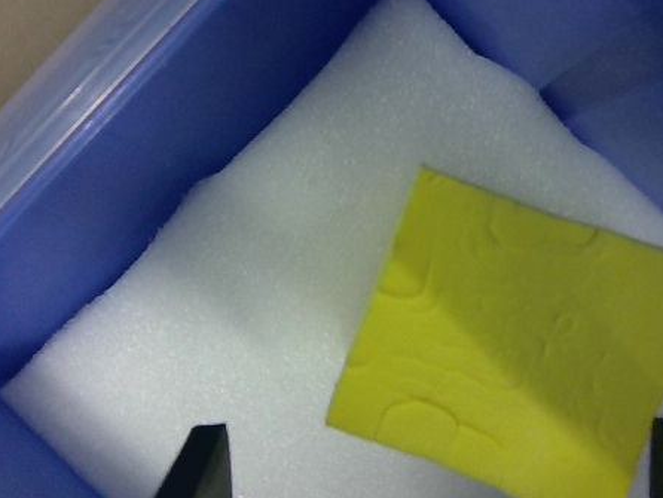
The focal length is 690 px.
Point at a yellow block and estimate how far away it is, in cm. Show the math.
Position in the image: (515, 354)
Opposite edges: (373, 293), (660, 400)
Size in the image = √((660 - 373)² + (400 - 293)²) = 306 px
Physical size ≈ 6.1 cm
Distance from the camera = focal length × physical size / size in the image = 690 × 6.1 / 306 = 13.8 cm
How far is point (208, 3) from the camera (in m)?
0.164
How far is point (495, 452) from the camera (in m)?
0.137
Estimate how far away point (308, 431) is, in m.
0.200
